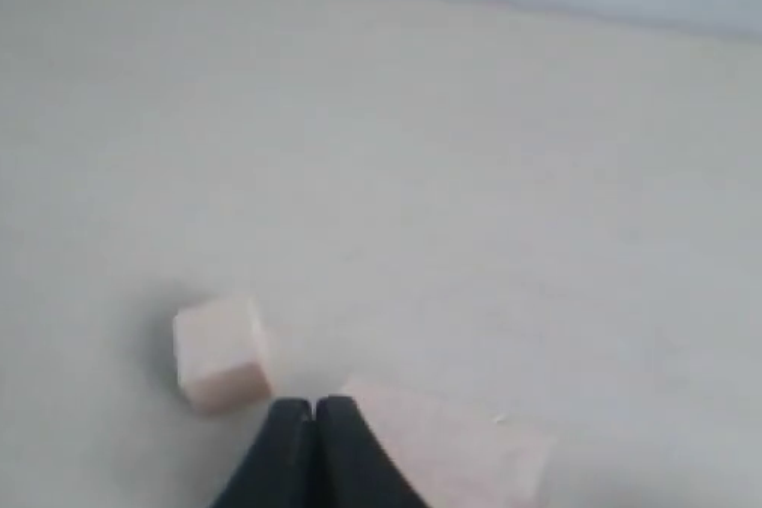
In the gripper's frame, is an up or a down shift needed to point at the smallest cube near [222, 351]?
down

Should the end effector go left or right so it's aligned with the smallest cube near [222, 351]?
left

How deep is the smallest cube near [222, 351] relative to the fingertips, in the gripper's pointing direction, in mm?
219

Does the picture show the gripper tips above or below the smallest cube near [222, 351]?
below

